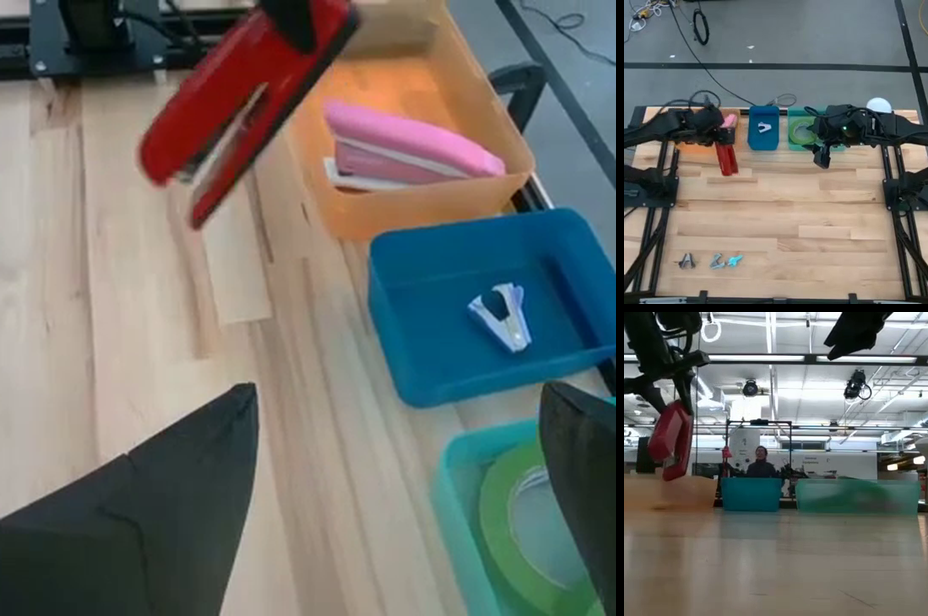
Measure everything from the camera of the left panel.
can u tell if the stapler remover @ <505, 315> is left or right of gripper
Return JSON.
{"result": "right"}
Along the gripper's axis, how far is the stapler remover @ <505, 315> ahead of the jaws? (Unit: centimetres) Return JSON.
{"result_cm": 33.6}
